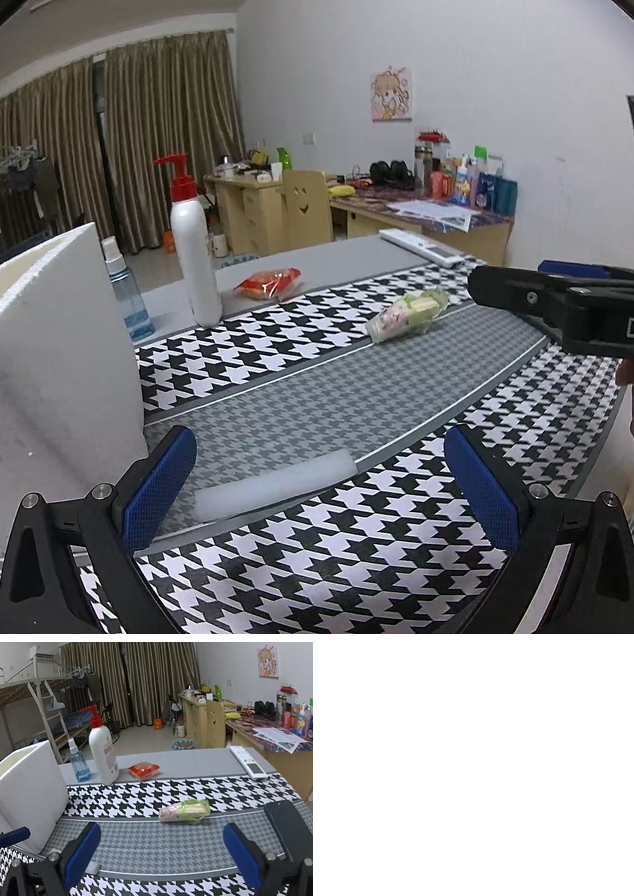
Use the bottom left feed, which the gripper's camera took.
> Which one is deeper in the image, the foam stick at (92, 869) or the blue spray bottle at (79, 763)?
Looks like the blue spray bottle.
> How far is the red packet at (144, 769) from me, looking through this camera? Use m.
About 0.376 m from the camera.
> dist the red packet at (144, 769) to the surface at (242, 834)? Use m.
Around 0.307 m, point to point.
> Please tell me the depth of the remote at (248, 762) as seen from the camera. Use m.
The remote at (248, 762) sits about 0.369 m away.
